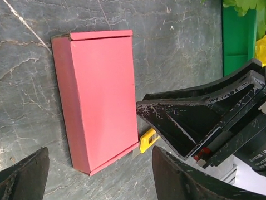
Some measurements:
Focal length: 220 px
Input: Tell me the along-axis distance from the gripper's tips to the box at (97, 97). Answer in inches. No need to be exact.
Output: 3 inches.
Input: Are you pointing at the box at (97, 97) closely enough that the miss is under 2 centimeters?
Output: Yes.
